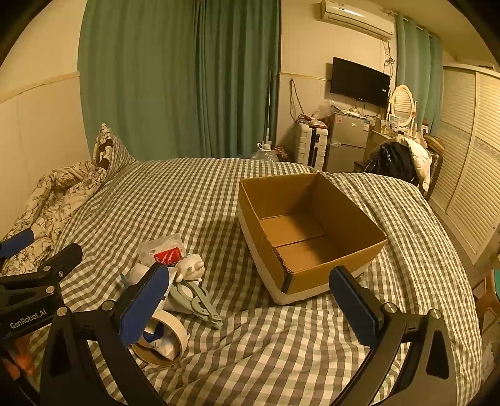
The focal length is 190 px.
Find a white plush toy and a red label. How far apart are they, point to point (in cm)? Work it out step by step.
White plush toy: pixel (190, 267), depth ≈ 27.8 cm
Red label: pixel (169, 257), depth ≈ 31.6 cm
Offset across the image ≈ 5.2 cm
Depth offset = 31.6 − 27.8 = 3.8 cm
Distance = √(offset across the image² + depth offset²) = √(5.2² + 3.8²) = 6.4 cm
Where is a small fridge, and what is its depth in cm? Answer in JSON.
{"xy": [347, 130], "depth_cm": 155.9}
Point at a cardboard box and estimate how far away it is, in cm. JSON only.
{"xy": [301, 227], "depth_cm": 41.3}
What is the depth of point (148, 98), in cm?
106.4
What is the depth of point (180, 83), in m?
1.451
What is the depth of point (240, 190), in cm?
34.6
